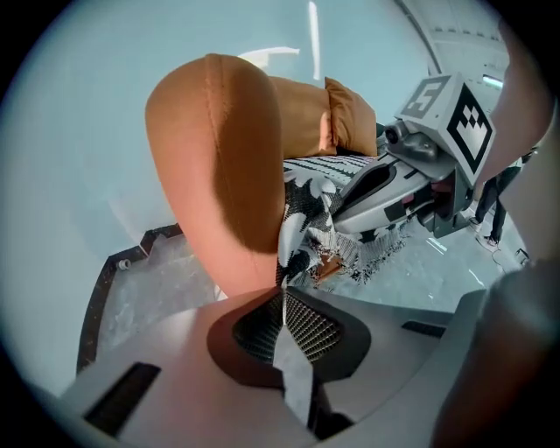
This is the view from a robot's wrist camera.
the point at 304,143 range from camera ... 0.494 meters
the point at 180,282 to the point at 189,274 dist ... 0.054 meters
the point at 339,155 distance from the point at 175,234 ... 1.096 meters
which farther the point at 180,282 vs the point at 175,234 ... the point at 175,234
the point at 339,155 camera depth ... 0.637 meters
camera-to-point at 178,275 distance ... 0.510 meters
